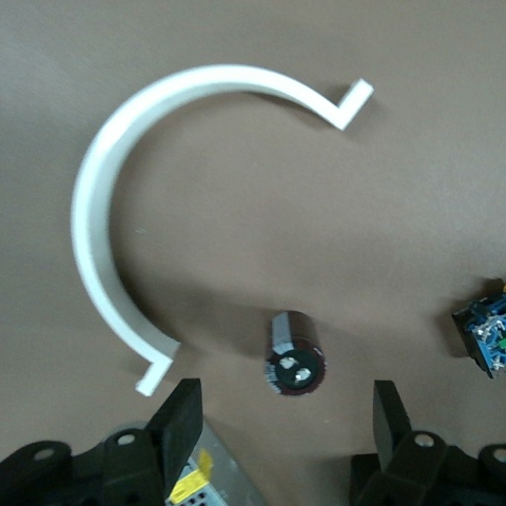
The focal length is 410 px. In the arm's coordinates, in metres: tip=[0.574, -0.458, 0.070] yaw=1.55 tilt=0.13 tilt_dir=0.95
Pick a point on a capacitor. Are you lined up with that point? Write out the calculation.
Capacitor: pixel (295, 358)
Spot straight below the gripper: (283, 377)
Gap right in the picture ≈ 0.006 m
Gap up in the picture ≈ 0.009 m
Picture right, in the arm's axes = (cos(yaw), sin(yaw)) = (cos(1.55), sin(1.55)) = (0.021, 1.000)
Picture up, in the arm's axes = (-sin(yaw), cos(yaw)) = (-1.000, 0.021)
Move = gap right * picture right + gap up * picture up = 0.006 * (0.021, 1.000) + 0.009 * (-1.000, 0.021) = (-0.009, 0.006) m
New position = tip + move = (0.574, -0.458) + (-0.009, 0.006) = (0.565, -0.452) m
Length of the move = sqrt((-0.009)^2 + 0.006^2) = 0.011 m
Lined up (within 0.02 m)? 0.011 < 0.02, so yes
